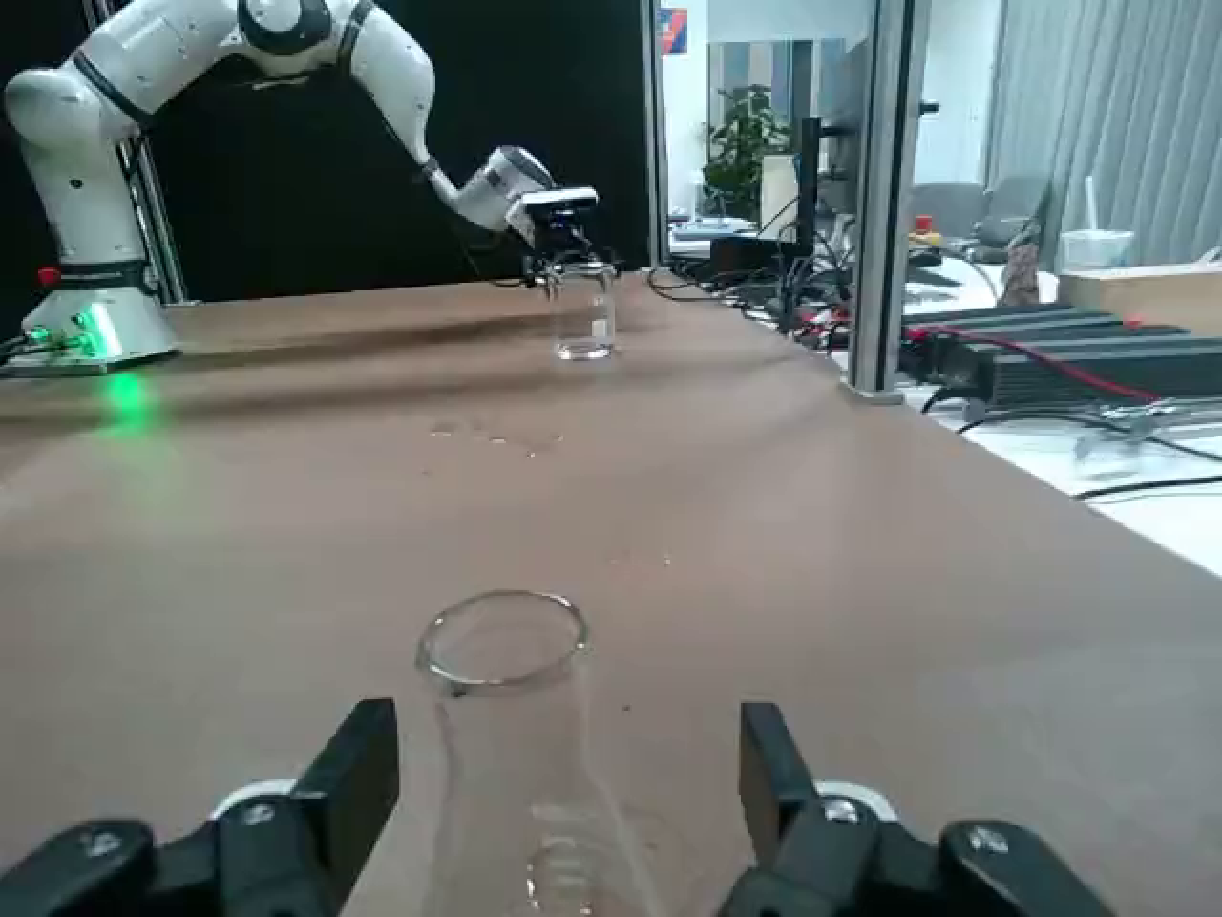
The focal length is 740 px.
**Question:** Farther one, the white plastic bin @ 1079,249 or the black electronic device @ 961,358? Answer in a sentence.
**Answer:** The white plastic bin sits farther back.

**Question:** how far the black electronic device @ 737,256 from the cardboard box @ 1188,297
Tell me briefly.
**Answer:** About 763 mm apart.

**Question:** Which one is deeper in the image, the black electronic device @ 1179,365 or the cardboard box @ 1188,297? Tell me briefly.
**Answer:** Looks like the cardboard box.

